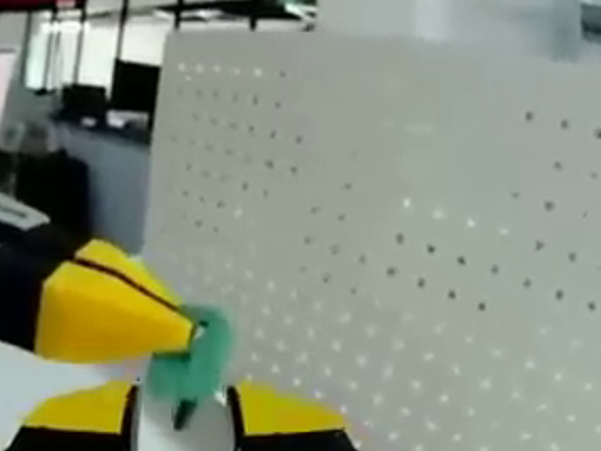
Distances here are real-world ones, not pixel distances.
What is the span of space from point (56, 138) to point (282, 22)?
2.091 metres

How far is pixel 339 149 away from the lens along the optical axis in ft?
1.132

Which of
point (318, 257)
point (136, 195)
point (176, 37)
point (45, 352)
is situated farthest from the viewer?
point (136, 195)

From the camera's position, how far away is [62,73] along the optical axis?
4592 millimetres

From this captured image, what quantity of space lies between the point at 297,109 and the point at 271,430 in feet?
0.999

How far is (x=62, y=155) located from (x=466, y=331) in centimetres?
265.7

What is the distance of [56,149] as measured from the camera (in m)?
2.511

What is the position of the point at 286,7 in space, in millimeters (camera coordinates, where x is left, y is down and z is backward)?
(44, -1801, -3441)

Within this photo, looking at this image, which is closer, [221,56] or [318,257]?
[318,257]

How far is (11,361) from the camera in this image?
40.0 centimetres

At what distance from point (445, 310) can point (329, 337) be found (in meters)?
0.104

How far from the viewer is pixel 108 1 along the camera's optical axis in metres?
4.536

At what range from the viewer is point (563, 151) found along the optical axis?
251mm

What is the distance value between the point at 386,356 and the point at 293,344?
0.296 ft

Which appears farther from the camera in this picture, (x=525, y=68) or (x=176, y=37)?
(x=176, y=37)

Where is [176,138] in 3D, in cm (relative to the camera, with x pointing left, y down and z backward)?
(12.8, -9.1, -44.9)

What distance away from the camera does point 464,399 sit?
12.05 inches

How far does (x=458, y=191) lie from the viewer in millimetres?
297

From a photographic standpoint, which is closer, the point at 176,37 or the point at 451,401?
the point at 451,401

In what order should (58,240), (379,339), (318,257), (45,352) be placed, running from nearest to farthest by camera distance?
(45,352) < (58,240) < (379,339) < (318,257)

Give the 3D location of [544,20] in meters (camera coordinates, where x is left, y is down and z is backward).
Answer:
(-1.499, -1.084, -2.129)

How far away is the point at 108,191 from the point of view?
227.0 centimetres

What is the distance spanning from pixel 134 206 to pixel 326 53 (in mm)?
2015
